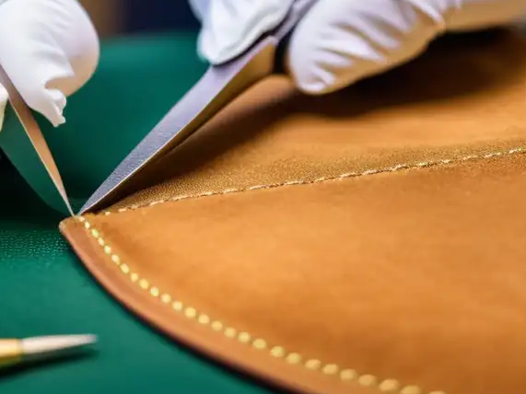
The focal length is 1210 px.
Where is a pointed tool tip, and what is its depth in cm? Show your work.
Location: (55, 343)
Edges: (23, 348), (97, 339)
Apparent size = √((97 - 23)² + (348 - 339)²) = 75 px
True size ≈ 1.6 cm
Distance from the camera = focal length × true size / apparent size = 1210 × 1.6 / 75 = 25.8 cm
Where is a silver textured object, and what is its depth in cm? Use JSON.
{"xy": [242, 65], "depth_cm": 34.6}
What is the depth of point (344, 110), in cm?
36.4
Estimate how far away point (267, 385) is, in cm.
24.8
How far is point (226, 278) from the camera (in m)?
0.27
